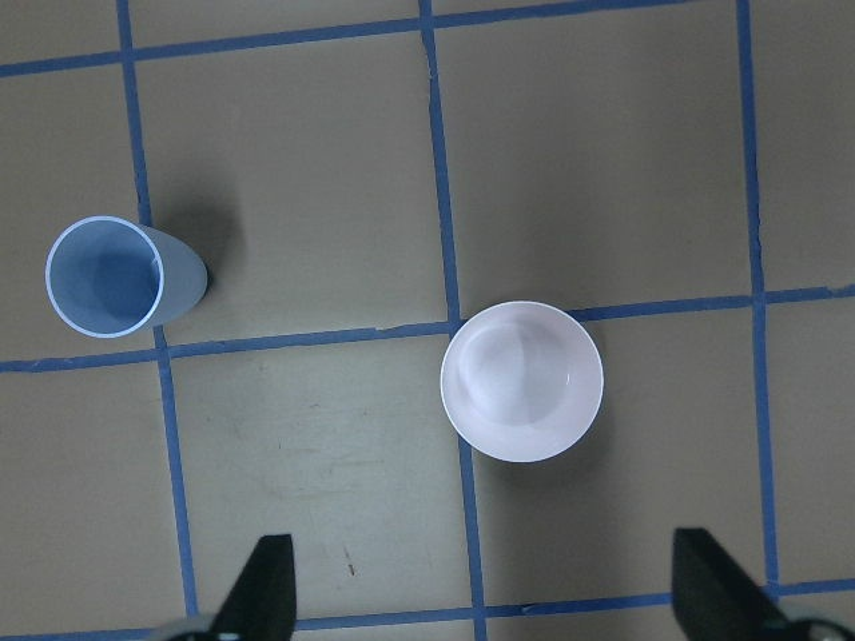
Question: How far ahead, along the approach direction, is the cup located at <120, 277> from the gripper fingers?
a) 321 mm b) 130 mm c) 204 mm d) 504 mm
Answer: a) 321 mm

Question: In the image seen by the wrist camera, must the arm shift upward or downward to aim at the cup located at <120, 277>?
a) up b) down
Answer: a) up

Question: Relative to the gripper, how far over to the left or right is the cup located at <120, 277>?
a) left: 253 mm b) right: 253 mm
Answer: a) left: 253 mm

